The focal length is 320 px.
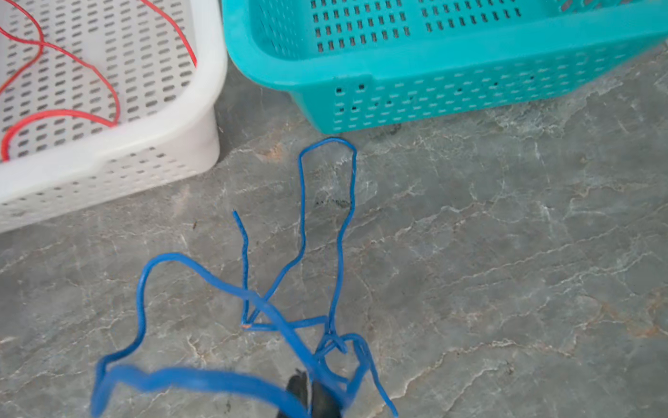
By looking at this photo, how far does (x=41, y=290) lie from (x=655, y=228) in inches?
16.36

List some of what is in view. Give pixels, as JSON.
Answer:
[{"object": "tangled blue cable", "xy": [191, 375]}]

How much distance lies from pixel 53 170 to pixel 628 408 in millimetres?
311

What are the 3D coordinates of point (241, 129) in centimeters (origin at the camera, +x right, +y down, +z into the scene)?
(-7.4, -5.9, 24.9)

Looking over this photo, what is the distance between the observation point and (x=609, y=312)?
0.206 metres

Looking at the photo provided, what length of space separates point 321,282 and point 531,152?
170 millimetres

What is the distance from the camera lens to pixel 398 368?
7.76 inches

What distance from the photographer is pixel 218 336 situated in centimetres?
20.3

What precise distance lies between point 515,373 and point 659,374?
7.7 cm

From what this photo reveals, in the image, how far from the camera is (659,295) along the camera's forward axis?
0.209 metres

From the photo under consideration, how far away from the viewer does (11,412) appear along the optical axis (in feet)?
0.621

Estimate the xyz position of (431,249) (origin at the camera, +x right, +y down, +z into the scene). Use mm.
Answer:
(64, 25, 219)

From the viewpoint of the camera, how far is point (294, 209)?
228 mm

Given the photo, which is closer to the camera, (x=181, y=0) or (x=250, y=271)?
(x=250, y=271)

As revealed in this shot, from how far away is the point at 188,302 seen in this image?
20.9 centimetres

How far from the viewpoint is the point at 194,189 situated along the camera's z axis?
234mm

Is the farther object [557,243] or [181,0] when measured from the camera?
[181,0]

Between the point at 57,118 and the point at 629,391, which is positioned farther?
the point at 57,118
